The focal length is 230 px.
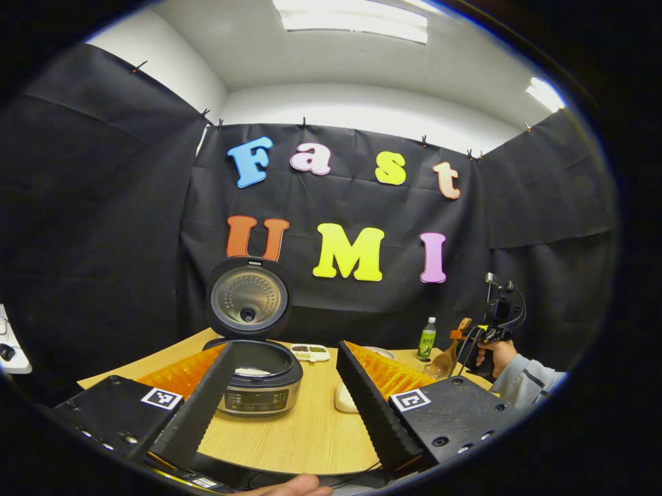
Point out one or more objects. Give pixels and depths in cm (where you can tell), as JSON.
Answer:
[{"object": "grey sleeve", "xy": [528, 379]}, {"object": "rice cooker", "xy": [261, 386], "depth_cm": 30.4}]

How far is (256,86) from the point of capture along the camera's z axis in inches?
63.00

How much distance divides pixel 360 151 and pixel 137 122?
3.987ft

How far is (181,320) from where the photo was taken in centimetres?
88.7

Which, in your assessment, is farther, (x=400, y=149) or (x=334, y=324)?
(x=400, y=149)

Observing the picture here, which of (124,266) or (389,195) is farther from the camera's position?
(389,195)

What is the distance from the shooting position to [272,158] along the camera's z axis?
1103 mm

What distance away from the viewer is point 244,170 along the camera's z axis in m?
1.069

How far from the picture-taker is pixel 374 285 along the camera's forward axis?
1061 mm

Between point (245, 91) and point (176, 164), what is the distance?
5.119ft

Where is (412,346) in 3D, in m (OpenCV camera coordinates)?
(0.460, 0.595, 1.023)

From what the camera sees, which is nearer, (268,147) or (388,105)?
(268,147)

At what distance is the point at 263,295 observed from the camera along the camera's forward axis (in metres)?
0.518

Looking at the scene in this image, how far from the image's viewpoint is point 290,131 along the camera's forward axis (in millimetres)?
1140

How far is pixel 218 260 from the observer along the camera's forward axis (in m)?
0.970

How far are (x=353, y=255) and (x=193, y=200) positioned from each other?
897 millimetres

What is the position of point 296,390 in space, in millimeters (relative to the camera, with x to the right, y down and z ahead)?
(-56, 328, 351)

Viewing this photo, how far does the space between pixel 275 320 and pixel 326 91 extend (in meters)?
2.162
